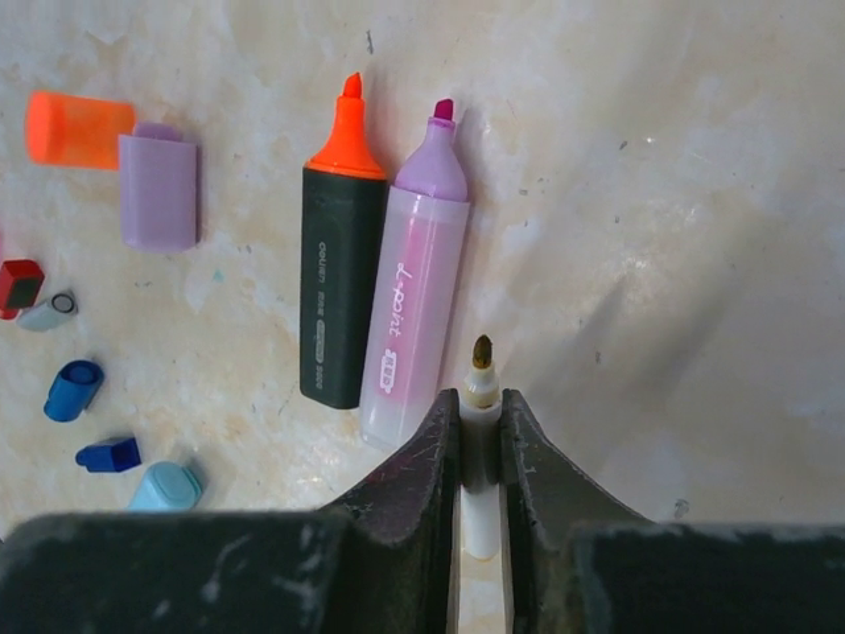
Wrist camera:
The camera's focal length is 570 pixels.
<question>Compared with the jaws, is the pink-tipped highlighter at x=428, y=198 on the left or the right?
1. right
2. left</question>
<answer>2. left</answer>
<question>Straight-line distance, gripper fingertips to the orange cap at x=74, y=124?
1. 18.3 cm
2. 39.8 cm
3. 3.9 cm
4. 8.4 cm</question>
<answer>1. 18.3 cm</answer>
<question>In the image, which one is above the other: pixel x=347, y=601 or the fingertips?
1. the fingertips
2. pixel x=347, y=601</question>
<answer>1. the fingertips</answer>
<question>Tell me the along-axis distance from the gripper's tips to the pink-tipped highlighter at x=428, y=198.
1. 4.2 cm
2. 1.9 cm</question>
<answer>1. 4.2 cm</answer>
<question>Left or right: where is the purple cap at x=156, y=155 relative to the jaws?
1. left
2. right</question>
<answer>1. left</answer>
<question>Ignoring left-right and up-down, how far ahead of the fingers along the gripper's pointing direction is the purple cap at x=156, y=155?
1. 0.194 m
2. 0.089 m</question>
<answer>2. 0.089 m</answer>
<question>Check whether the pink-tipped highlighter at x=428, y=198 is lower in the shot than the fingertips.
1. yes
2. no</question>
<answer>2. no</answer>
